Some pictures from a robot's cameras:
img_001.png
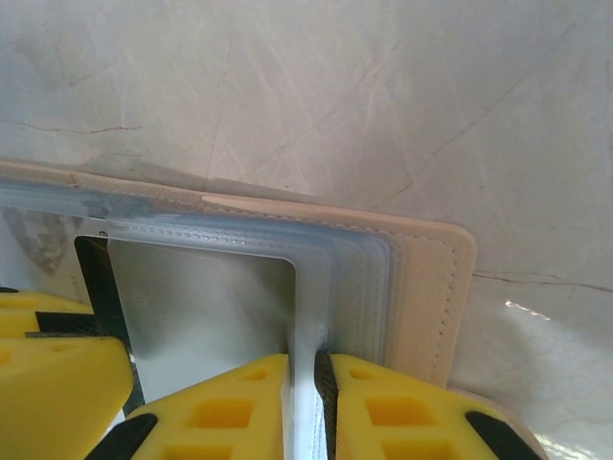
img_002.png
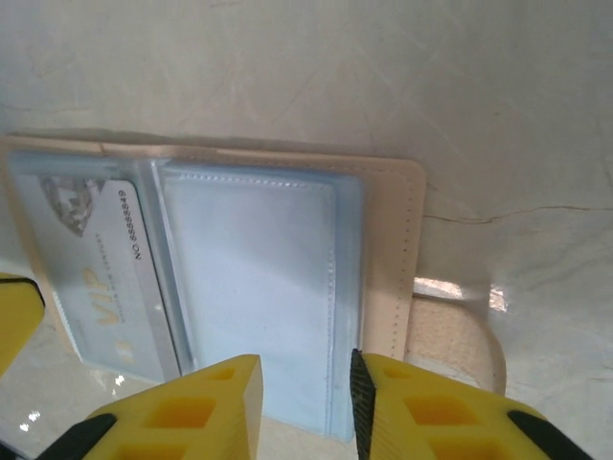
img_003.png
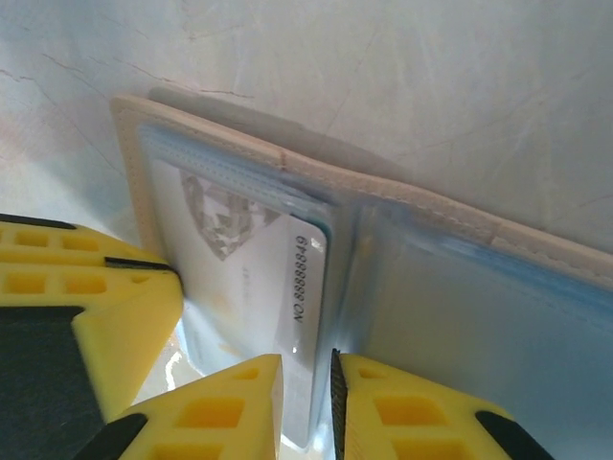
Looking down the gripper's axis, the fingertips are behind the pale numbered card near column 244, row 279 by 2.3 centimeters.
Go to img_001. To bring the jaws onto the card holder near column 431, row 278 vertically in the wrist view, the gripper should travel 2.9 centimeters up.
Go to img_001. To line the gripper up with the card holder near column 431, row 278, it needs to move 2.5 centimeters to the right.
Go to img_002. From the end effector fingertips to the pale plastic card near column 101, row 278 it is 10.1 centimeters.
